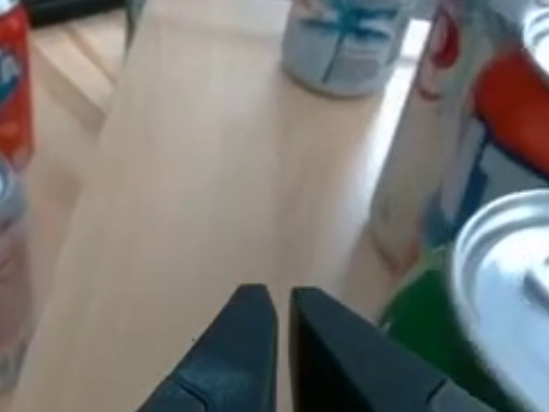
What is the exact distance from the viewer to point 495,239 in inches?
5.50

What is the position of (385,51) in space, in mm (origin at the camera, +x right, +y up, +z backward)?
(50, 71, -345)

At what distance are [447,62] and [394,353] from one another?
165mm

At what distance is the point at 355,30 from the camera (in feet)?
1.095

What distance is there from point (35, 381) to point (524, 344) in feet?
0.501

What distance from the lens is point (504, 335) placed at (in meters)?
0.123

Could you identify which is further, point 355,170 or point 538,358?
point 355,170

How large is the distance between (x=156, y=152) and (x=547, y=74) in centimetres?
18.5

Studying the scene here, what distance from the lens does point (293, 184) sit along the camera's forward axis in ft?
1.019

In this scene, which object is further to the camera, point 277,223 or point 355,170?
point 355,170

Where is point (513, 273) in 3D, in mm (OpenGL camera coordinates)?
(42, -12, -134)

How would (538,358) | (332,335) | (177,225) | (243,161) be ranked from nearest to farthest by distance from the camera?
1. (332,335)
2. (538,358)
3. (177,225)
4. (243,161)

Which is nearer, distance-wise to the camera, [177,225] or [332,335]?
[332,335]

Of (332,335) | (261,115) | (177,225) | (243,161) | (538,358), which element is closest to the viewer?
(332,335)

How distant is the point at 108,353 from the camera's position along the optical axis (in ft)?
0.765

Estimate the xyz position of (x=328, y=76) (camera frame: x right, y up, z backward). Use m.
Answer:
(0.025, 0.061, -0.352)

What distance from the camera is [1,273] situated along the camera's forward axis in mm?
320

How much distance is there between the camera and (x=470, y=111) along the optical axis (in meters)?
0.185

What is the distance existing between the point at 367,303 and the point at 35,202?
28.5 cm

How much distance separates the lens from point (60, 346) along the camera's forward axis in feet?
0.761

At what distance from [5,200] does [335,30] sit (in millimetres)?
163

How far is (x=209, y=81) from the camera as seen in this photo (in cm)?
35.7

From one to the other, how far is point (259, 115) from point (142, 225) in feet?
0.302
